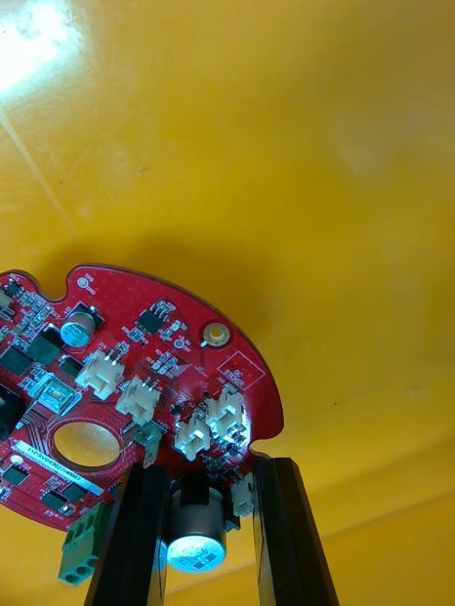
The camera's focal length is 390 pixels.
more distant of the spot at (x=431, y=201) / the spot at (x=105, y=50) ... the spot at (x=431, y=201)
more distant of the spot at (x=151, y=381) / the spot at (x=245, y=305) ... the spot at (x=245, y=305)
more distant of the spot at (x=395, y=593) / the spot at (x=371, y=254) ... the spot at (x=395, y=593)
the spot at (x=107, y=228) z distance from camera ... 10.2 cm
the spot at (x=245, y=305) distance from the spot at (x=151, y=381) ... 3.9 cm
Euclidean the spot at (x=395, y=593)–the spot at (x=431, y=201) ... 17.8 cm
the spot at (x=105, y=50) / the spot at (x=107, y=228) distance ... 4.1 cm
